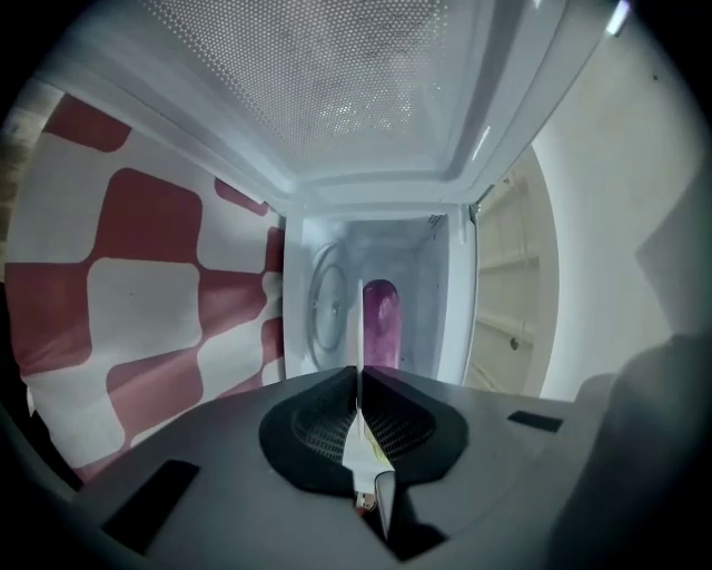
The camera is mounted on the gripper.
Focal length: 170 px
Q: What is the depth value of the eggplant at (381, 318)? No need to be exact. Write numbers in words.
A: fifteen centimetres
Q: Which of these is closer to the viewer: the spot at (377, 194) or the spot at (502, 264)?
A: the spot at (377, 194)
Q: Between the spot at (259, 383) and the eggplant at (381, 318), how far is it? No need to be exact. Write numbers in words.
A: nineteen centimetres
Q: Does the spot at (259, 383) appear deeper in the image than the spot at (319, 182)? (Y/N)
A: Y
